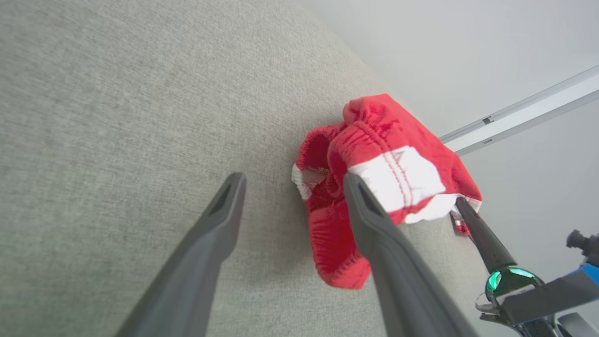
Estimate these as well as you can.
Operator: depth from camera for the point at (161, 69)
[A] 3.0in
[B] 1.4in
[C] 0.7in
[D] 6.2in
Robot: D
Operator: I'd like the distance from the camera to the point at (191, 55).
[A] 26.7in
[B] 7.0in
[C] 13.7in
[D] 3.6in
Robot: B
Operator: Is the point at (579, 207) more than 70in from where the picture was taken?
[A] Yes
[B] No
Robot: B
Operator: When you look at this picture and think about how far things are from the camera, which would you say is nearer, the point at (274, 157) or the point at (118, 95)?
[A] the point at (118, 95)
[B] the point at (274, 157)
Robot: A
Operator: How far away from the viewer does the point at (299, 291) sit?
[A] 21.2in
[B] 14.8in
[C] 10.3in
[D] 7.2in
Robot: D
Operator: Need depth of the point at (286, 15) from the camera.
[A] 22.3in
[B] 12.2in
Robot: B
